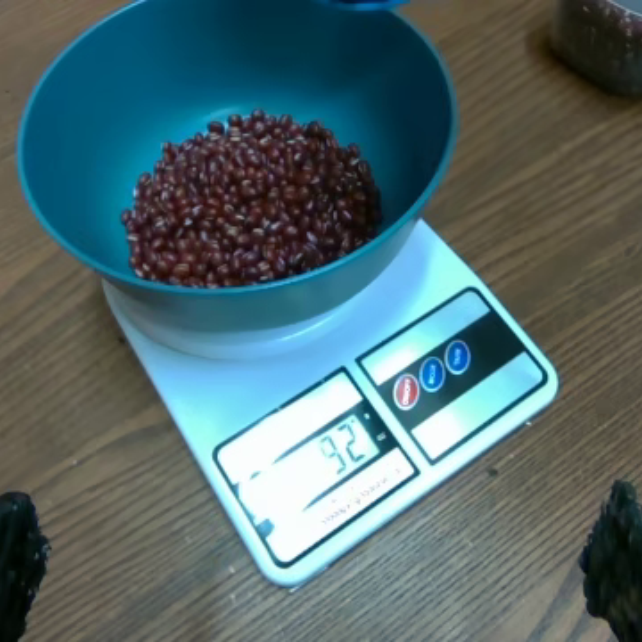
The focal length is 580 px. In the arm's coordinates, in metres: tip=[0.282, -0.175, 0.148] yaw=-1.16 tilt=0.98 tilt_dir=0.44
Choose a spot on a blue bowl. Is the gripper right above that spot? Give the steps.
Blue bowl: pixel (179, 63)
Where the gripper would land: (339, 604)
Error right in the picture ≈ -0.073 m
Error up in the picture ≈ 0.227 m
Picture right, in the arm's axes = (cos(yaw), sin(yaw)) = (cos(-1.16), sin(-1.16)) = (0.399, -0.917)
Picture up, in the arm's axes = (-sin(yaw), cos(yaw)) = (0.917, 0.399)
Move = error right × picture right + error up × picture up = -0.073 × (0.399, -0.917) + 0.227 × (0.917, 0.399) = (0.179, 0.158) m
Target = tip + move = (0.282, -0.175) + (0.179, 0.158) = (0.461, -0.017) m
Length of the move = √(0.179² + 0.158²) = 0.239 m
Lined up (within 0.02 m)? 0.239 ≥ 0.02, so no
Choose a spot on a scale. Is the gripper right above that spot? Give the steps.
Scale: pixel (337, 409)
Where the gripper would land: (339, 604)
Error right in the picture ≈ 0.001 m
Error up in the picture ≈ 0.075 m
Picture right, in the arm's axes = (cos(yaw), sin(yaw)) = (cos(-1.16), sin(-1.16)) = (0.399, -0.917)
Picture up, in the arm's axes = (-sin(yaw), cos(yaw)) = (0.917, 0.399)
Move = error right × picture right + error up × picture up = 0.001 × (0.399, -0.917) + 0.075 × (0.917, 0.399) = (0.069, 0.029) m
Target = tip + move = (0.282, -0.175) + (0.069, 0.029) = (0.351, -0.146) m
Length of the move = √(0.069² + 0.029²) = 0.075 m
Lined up (within 0.02 m)? 0.075 ≥ 0.02, so no
